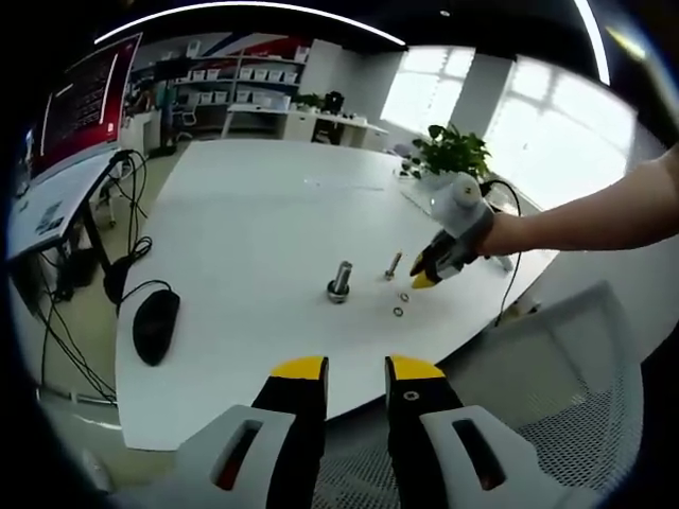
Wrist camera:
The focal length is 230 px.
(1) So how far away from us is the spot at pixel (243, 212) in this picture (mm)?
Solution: 458 mm
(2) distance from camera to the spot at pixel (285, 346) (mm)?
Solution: 267 mm
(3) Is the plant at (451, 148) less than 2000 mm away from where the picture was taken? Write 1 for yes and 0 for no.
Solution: 1
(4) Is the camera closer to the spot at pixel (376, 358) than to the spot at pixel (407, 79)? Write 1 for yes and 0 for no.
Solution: 1
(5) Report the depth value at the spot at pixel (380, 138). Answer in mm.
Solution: 3227 mm
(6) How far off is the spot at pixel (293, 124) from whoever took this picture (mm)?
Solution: 2608 mm
